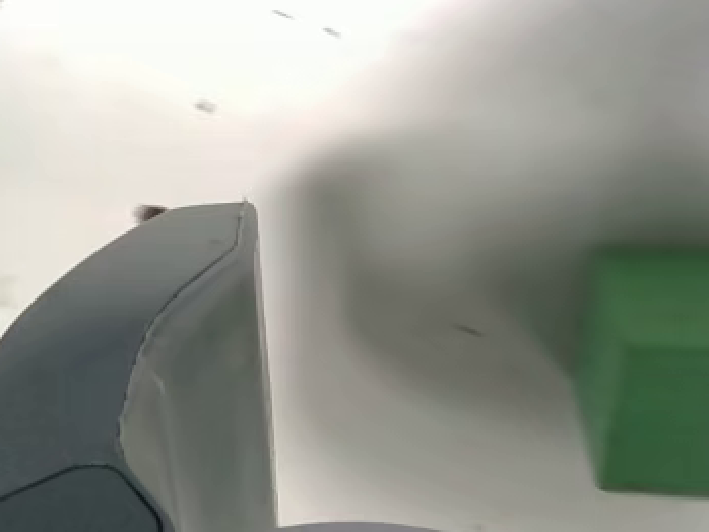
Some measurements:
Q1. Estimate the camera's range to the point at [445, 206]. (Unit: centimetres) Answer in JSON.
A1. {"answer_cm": 19.0}

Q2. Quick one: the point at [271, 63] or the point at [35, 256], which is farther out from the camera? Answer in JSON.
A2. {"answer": "point at [35, 256]"}

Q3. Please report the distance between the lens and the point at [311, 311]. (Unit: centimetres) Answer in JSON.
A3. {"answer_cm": 20.7}

